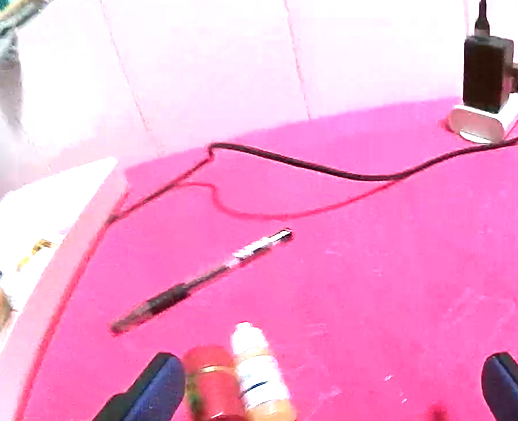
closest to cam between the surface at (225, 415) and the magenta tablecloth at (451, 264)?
the surface at (225, 415)
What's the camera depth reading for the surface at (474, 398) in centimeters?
It's roughly 12.4 centimeters from the lens.
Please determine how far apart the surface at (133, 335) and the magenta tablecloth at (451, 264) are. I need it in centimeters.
About 21.4 centimeters.
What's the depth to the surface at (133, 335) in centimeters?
That's 22.5 centimeters.
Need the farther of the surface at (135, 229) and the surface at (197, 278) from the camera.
The surface at (135, 229), by depth.
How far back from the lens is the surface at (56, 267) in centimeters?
I'd estimate 26.8 centimeters.
